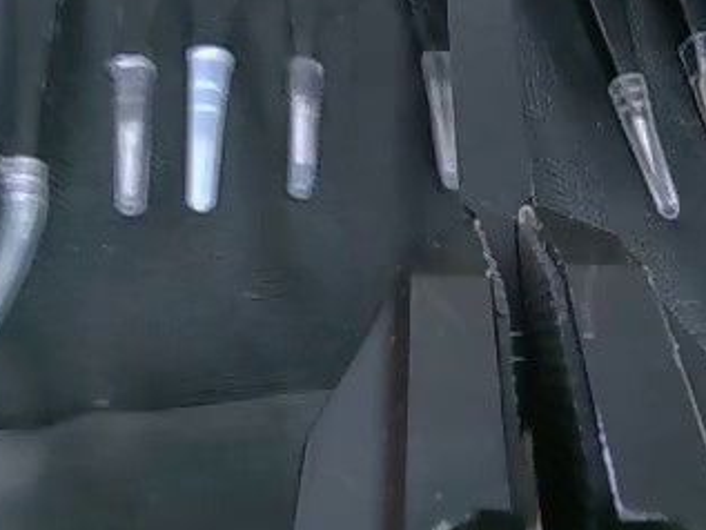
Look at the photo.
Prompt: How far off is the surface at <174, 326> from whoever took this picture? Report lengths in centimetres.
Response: around 13.0 cm

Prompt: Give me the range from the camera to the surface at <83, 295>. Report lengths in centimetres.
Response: around 13.0 cm

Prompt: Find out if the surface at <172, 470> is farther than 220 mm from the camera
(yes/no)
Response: no

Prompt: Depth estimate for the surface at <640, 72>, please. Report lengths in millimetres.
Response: around 150 mm

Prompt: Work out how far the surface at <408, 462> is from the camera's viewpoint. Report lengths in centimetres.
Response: around 6.4 cm

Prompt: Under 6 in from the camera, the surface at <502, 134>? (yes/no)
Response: yes

